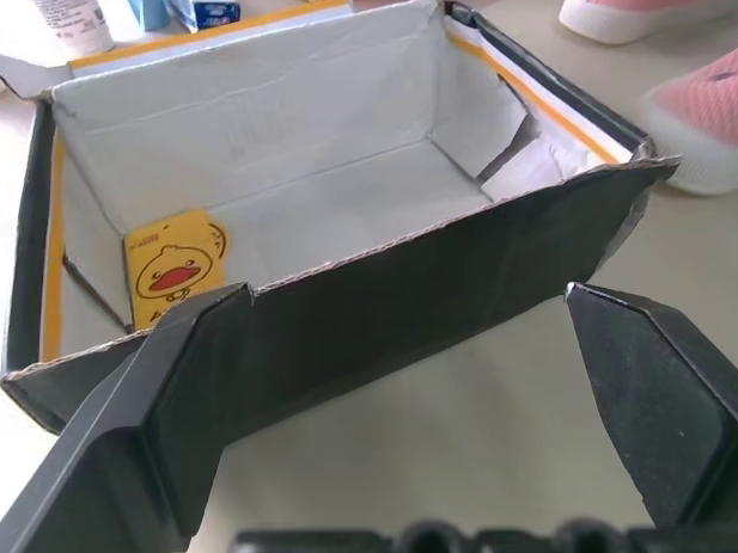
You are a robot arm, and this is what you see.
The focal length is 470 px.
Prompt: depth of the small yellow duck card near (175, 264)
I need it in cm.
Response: 22.0 centimeters

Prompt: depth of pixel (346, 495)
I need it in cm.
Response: 14.7 centimeters

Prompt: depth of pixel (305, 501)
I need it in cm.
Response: 14.7 centimeters

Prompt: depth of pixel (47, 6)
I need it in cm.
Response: 32.6 centimeters

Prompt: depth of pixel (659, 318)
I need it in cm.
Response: 7.6 centimeters

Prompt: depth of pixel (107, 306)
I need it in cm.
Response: 17.6 centimeters

